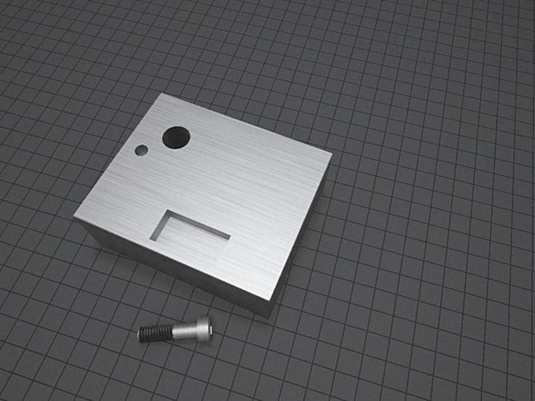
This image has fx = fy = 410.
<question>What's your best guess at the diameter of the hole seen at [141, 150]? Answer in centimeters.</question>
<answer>0.9 cm</answer>
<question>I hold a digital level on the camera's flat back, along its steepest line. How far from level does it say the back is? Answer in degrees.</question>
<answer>27°</answer>
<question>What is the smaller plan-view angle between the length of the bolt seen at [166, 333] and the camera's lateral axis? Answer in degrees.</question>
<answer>5°</answer>
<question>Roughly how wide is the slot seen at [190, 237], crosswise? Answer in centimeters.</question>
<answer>2.1 cm</answer>
